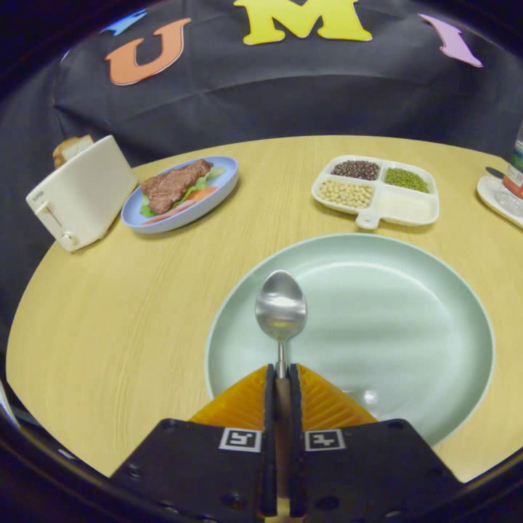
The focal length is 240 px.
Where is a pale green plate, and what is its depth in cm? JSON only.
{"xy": [396, 338], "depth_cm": 15.9}
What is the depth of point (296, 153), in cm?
40.8
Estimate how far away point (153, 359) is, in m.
0.163
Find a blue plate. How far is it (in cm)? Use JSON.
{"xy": [150, 227], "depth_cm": 25.1}
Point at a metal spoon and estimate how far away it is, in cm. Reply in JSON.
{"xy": [280, 300], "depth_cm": 17.0}
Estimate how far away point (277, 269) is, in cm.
19.5
